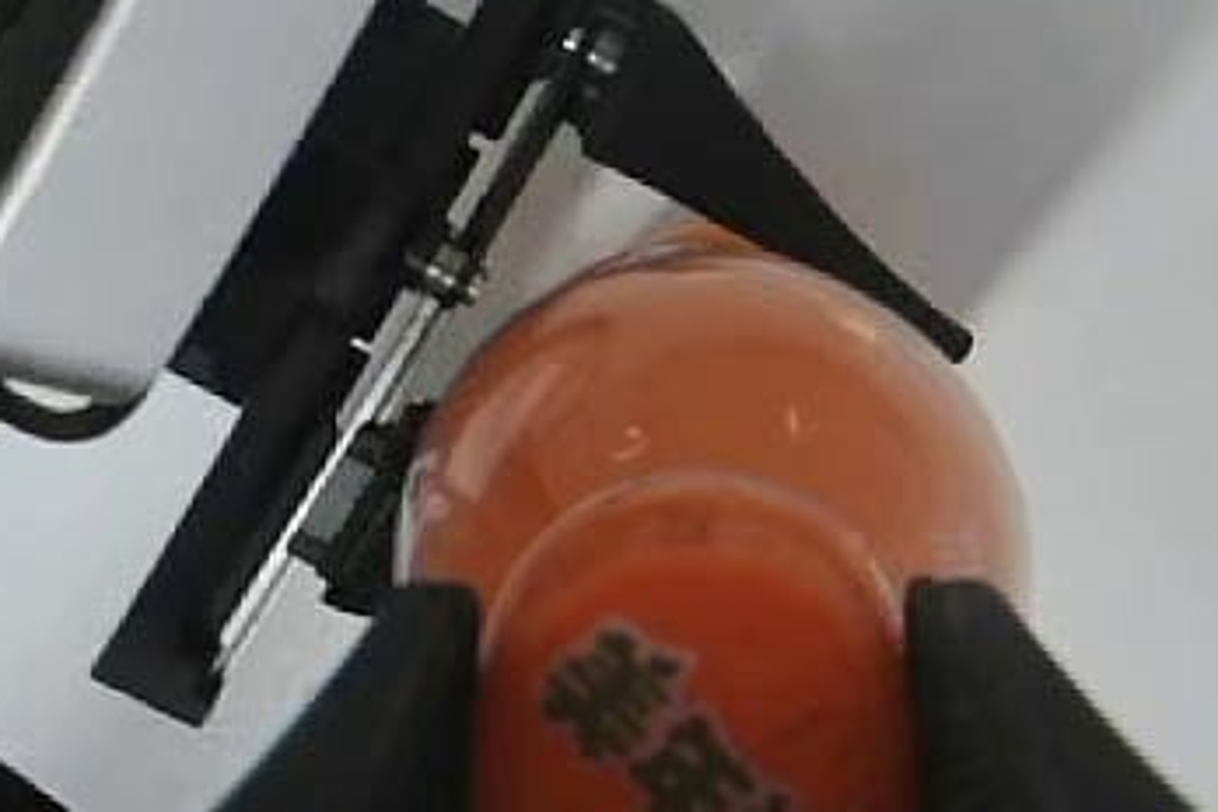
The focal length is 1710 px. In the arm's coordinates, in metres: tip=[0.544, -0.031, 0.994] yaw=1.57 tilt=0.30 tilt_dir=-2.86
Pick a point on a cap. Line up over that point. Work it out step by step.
Cap: pixel (701, 719)
Where the gripper would land: (698, 715)
Error right in the image ≈ 0.001 m
Error up in the image ≈ 0.005 m
Image right, in the arm's axes = (cos(yaw), sin(yaw)) = (cos(1.57), sin(1.57)) = (0.001, 1.000)
Image up, in the arm's axes = (-sin(yaw), cos(yaw)) = (-1.000, 0.001)
Move = error right * image right + error up * image up = 0.001 * (0.001, 1.000) + 0.005 * (-1.000, 0.001) = (-0.005, 0.001) m
New position = tip + move = (0.544, -0.031) + (-0.005, 0.001) = (0.539, -0.030) m
Length of the move = sqrt((-0.005)^2 + 0.001^2) = 0.005 m
Already lined up (within 0.02 m)? 0.005 < 0.02, so yes
